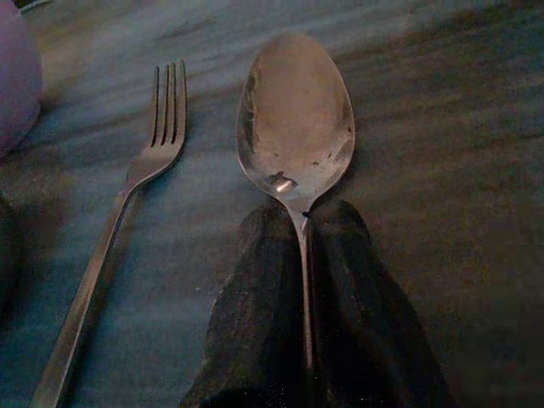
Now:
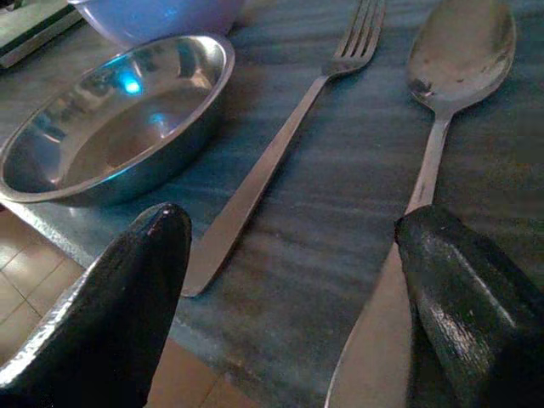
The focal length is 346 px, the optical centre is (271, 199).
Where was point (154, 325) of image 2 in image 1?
on the gripper
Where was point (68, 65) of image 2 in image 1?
out of view
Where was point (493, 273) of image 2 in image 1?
on the gripper
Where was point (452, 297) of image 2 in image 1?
on the gripper
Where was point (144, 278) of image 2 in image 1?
on the gripper
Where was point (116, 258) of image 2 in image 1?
on the gripper
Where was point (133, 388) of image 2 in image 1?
on the gripper
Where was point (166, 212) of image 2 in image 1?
on the gripper
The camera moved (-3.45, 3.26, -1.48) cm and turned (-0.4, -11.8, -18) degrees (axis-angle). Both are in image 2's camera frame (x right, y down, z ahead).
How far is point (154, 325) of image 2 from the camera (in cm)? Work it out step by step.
In image 1: it moves with the camera, so can't triangulate
Depth by eye ≈ 7.5 cm
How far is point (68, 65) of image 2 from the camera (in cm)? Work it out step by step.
In image 1: out of view, so can't triangulate
Depth by eye ≈ 41.1 cm
